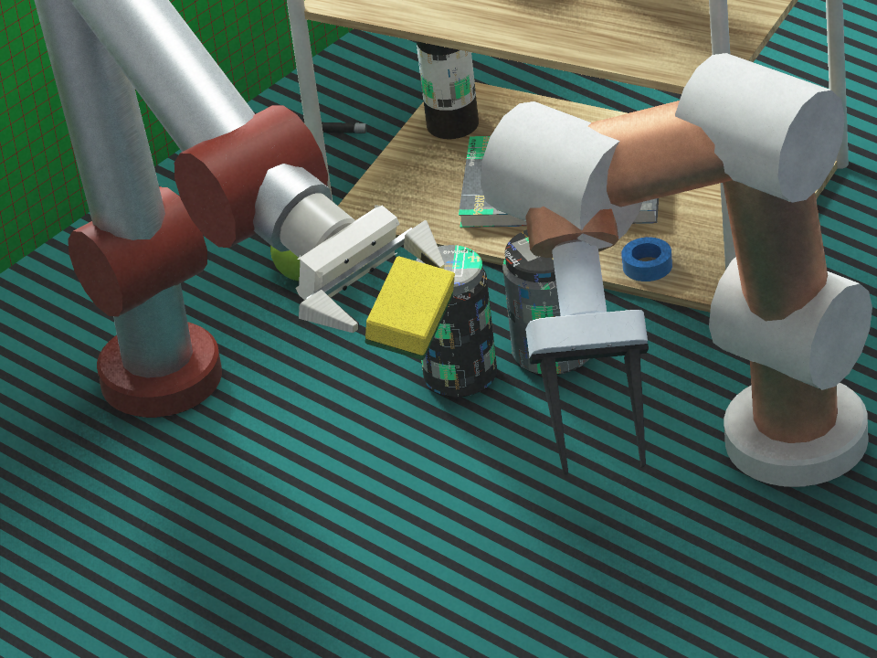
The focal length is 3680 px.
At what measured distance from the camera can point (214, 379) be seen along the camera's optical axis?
12.659 feet

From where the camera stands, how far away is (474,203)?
159.02 inches

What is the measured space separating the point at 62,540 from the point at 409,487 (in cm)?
35.4

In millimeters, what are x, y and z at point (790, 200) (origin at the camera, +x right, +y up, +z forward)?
(327, 119, 3409)

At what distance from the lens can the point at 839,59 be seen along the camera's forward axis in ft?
13.060

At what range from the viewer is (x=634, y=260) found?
3.927 m

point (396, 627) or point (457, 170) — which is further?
point (457, 170)

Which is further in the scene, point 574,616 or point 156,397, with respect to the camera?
point 156,397

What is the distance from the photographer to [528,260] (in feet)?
12.359

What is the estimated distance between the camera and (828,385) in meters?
3.593

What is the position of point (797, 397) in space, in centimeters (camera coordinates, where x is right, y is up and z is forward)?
(35.3, -6.7, 362.2)

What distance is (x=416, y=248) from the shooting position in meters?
3.382

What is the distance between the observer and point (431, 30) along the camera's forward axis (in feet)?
12.616

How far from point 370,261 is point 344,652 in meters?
0.409

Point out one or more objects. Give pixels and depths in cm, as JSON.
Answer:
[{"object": "sponge", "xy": [409, 308], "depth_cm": 331.8}]

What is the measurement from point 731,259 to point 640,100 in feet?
1.440

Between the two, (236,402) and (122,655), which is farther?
(236,402)

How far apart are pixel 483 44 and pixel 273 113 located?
0.448m
